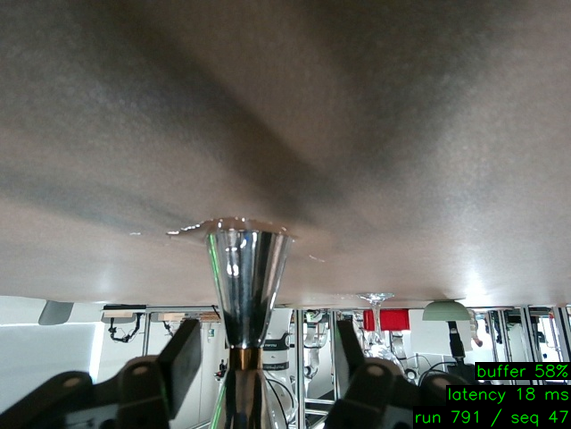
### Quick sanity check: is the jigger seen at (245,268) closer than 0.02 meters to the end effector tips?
No.

